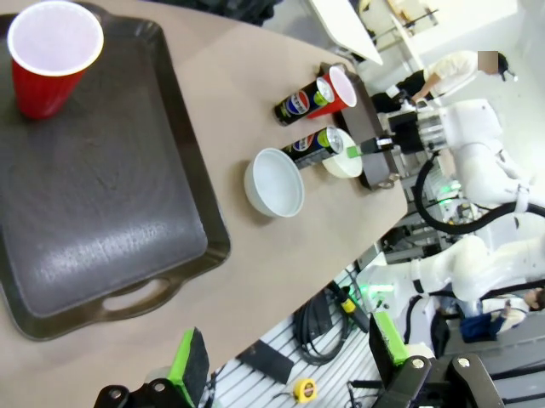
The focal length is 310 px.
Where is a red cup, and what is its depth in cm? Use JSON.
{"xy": [341, 84], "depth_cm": 62.2}
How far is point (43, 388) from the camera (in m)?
0.215
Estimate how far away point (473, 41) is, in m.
2.954
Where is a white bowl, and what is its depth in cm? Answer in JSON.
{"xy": [273, 182], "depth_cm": 53.0}
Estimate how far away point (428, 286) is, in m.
0.867
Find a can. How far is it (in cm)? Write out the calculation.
Position in the image: (311, 98)
Edges: (297, 91), (309, 112)
Apparent size = √((309 - 297)² + (112 - 91)²) = 24 px
Actual size ≈ 4.6 cm
Distance = focal length · actual size / apparent size = 310 · 4.6 / 24 = 59.4 cm
